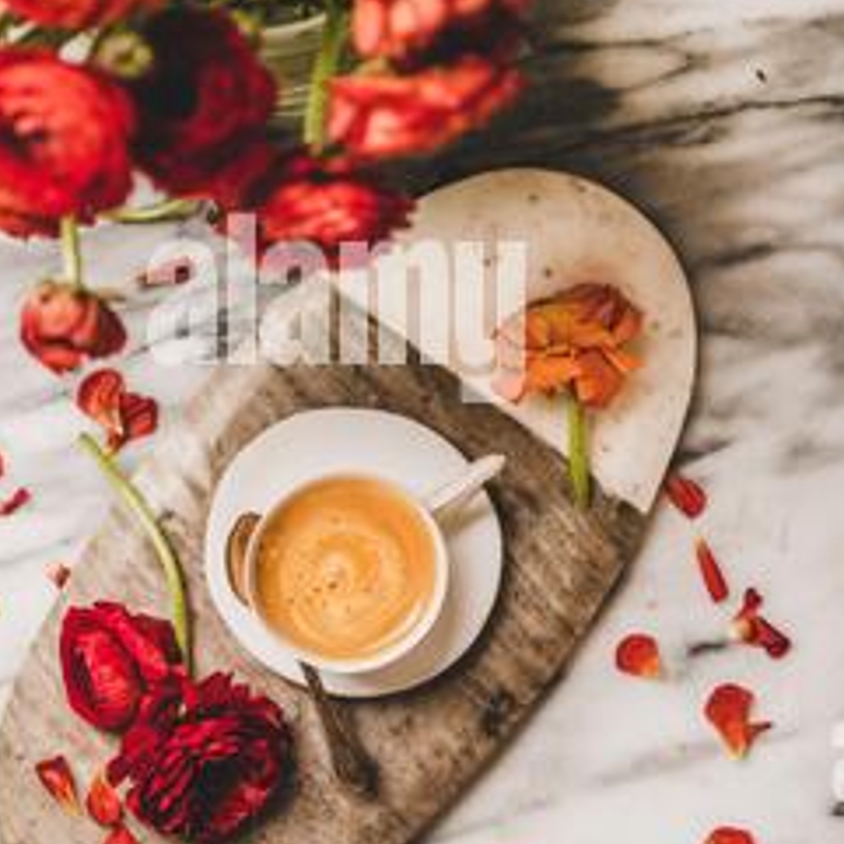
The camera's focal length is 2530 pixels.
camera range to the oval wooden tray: 107.9 centimetres
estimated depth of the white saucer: 108.0 centimetres
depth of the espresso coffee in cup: 106.2 centimetres
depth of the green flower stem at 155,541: 108.7 centimetres
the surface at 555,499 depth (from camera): 108.5 centimetres
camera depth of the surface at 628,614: 110.9 centimetres
